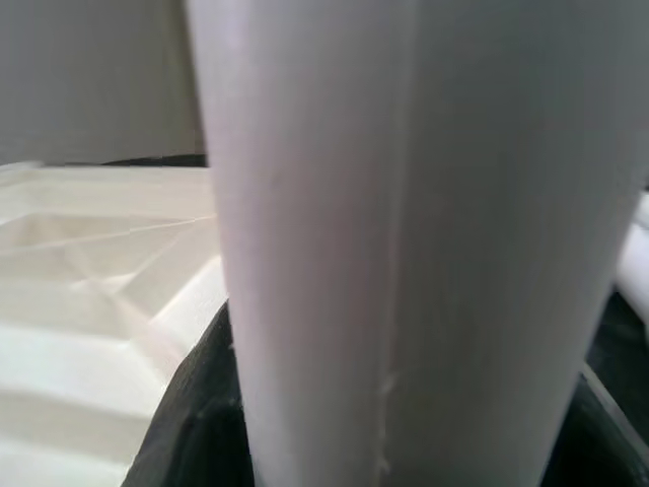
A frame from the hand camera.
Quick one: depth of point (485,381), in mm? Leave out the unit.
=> 52
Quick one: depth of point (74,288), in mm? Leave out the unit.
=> 228
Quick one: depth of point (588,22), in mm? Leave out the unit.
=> 37
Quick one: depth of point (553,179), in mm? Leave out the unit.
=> 43
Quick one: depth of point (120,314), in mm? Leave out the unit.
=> 202
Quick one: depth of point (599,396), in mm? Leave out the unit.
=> 62
